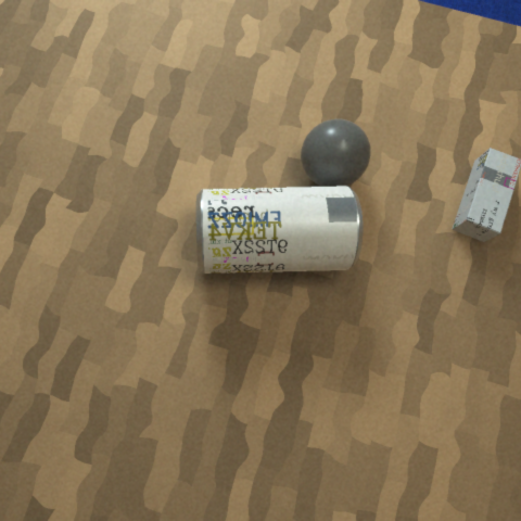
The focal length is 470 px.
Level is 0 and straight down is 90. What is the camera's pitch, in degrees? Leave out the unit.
75

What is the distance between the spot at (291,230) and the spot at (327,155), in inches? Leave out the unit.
2.9

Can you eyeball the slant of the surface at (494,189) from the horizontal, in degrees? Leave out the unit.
0

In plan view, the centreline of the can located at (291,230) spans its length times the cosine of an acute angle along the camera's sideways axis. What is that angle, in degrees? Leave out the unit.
3

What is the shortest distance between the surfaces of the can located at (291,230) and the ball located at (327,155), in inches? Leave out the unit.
0.2

